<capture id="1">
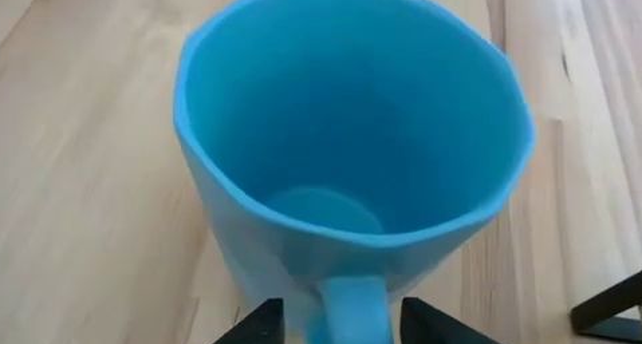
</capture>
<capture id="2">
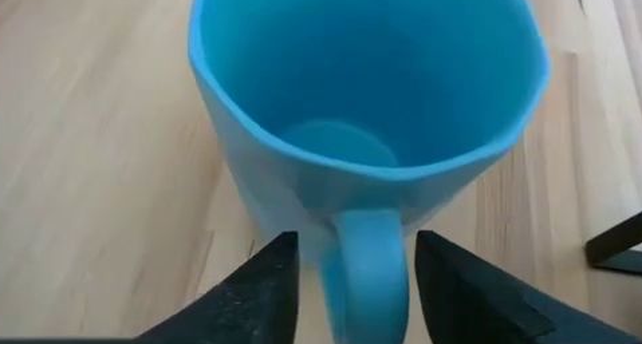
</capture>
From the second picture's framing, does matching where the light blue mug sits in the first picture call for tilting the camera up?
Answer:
yes
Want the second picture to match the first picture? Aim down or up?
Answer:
up
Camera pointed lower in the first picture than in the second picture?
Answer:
no
